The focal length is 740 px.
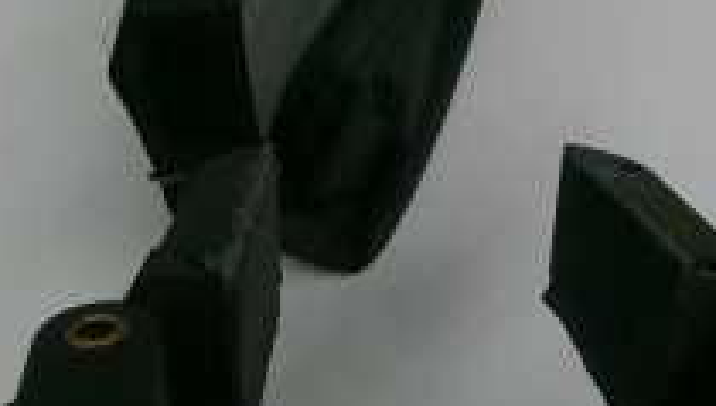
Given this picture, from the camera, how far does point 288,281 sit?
190 millimetres

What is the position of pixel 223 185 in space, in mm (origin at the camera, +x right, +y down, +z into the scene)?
(-17, -2, 92)

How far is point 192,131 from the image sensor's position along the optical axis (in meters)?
0.137

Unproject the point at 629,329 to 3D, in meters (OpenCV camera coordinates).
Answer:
(0.030, 0.014, 0.082)

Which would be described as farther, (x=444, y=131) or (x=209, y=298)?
(x=444, y=131)

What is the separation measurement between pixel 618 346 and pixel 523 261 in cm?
10.9

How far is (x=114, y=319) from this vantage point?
0.070 metres

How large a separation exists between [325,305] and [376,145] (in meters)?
0.050

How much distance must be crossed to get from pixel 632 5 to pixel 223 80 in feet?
0.535

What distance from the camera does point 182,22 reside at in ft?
0.408

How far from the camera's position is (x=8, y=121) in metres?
0.214

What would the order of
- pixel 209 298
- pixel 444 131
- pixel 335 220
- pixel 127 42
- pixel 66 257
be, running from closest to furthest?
pixel 209 298, pixel 127 42, pixel 335 220, pixel 66 257, pixel 444 131

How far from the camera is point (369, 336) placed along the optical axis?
183mm

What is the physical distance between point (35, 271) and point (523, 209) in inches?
5.08

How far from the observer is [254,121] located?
139mm

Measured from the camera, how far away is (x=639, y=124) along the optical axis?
21.5 cm

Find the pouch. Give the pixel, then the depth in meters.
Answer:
(332, 15), 0.142 meters

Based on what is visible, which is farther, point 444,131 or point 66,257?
point 444,131
